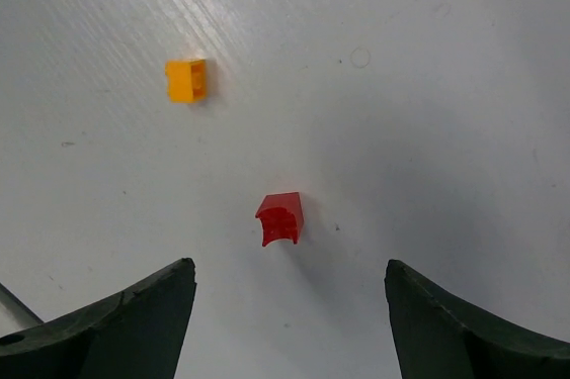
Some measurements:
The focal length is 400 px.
If this photo were rotated 90 degrees counterclockwise, would the red curved lego located at (279, 218) be above or below the orange lego located at (186, 80)?
(A) above (B) below
-> (A) above
Would choosing the orange lego located at (186, 80) be an error if the request was for whichever of the orange lego located at (186, 80) and the red curved lego located at (279, 218) is further right in the image?
(A) yes (B) no
-> (A) yes
If you slide a sheet of paper down over the printed photo from its top edge, which of the orange lego located at (186, 80) or the red curved lego located at (279, 218) gets hidden first?
(A) the orange lego (B) the red curved lego
-> (A) the orange lego
